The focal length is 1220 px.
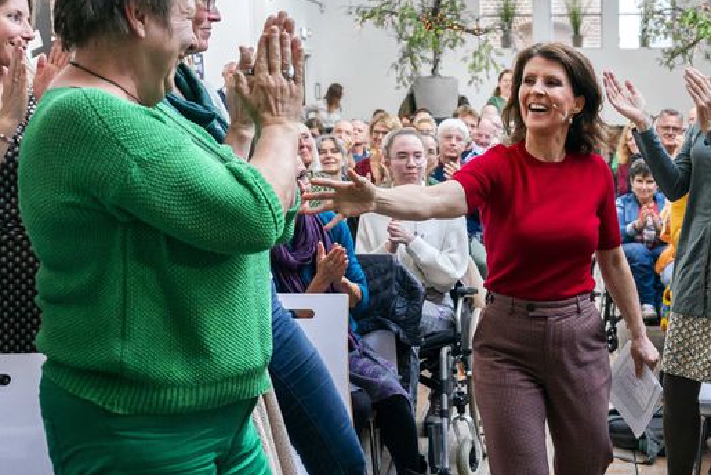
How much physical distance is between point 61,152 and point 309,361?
1.10 m

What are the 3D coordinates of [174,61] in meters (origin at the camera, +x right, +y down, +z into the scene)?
(-0.28, -0.28, 2.09)

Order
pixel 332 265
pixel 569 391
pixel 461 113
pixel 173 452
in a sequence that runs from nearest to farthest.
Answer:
pixel 173 452 < pixel 569 391 < pixel 332 265 < pixel 461 113

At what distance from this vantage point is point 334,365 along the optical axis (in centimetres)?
326

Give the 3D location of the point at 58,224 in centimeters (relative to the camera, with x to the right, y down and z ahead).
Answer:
(-43, -1, 194)

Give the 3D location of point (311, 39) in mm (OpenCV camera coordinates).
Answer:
(-493, -2389, 15487)

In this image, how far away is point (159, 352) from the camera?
1958mm

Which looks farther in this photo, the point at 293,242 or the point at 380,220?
the point at 380,220

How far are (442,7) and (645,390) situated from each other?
809cm

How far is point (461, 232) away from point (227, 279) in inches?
117

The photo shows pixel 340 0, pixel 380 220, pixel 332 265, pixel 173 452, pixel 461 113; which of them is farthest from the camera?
pixel 340 0

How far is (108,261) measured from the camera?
1952 mm

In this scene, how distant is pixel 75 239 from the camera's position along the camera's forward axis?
1943 mm

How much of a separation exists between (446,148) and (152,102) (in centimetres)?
473

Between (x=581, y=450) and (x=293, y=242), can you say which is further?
(x=293, y=242)

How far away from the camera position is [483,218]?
3.12 metres

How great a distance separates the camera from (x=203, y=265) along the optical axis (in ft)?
6.56

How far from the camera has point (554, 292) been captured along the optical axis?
118 inches

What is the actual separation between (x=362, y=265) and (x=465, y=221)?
1389 millimetres

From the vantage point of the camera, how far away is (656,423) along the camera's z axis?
5.14 m

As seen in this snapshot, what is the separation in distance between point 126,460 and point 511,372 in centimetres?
127

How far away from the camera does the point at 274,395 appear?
259cm
